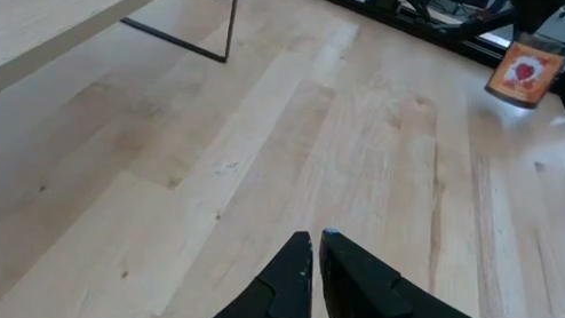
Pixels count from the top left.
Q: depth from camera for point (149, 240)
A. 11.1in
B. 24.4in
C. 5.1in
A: A
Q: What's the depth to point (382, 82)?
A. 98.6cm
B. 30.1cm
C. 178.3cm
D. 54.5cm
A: D
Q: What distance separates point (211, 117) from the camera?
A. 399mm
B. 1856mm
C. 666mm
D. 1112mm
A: A
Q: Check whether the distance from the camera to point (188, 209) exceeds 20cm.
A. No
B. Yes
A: B
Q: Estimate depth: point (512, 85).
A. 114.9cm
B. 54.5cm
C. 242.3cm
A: B
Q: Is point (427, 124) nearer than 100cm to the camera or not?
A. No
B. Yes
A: B
